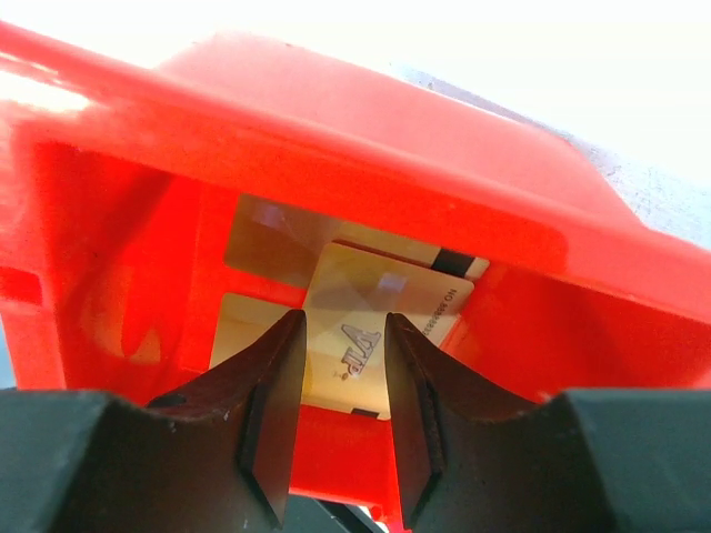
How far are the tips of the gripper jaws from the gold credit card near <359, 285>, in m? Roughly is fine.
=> 0.02 m
